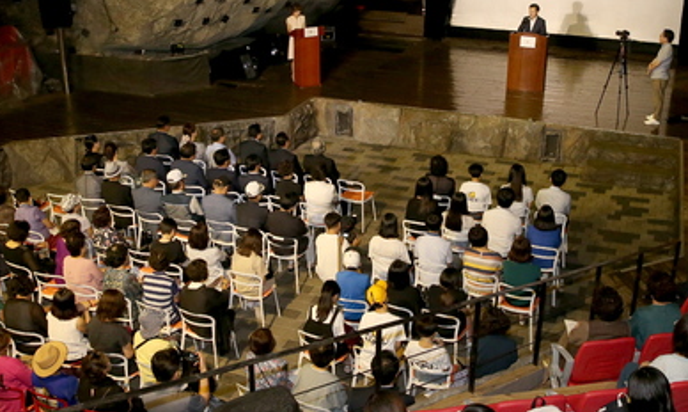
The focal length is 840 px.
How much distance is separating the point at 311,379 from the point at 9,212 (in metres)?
3.73

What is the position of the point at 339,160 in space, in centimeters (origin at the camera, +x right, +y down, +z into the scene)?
(-6, -61, 1131)

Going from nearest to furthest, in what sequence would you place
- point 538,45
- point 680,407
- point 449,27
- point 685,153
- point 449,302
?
point 680,407
point 449,302
point 685,153
point 538,45
point 449,27

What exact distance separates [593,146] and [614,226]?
6.10 feet

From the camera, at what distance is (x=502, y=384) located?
17.1 ft

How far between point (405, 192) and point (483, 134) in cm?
176

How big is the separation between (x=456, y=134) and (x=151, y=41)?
15.3 ft

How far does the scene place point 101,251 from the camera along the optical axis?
7426 millimetres

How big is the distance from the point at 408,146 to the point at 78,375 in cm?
706

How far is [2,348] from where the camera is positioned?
515 cm

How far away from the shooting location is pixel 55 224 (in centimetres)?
850

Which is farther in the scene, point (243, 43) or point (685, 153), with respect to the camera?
point (243, 43)

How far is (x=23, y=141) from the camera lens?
10475 mm

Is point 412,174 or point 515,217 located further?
point 412,174

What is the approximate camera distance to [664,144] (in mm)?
10369

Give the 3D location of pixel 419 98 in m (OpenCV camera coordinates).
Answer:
(1.08, -1.54, 11.94)

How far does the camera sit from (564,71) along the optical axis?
43.5 feet

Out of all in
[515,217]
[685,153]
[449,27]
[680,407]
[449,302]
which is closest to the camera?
[680,407]

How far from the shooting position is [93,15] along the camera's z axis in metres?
12.2

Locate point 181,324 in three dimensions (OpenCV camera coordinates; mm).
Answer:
(-1181, 857, 6264)

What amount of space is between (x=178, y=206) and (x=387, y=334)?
290 cm

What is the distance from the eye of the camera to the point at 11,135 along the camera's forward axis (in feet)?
35.0
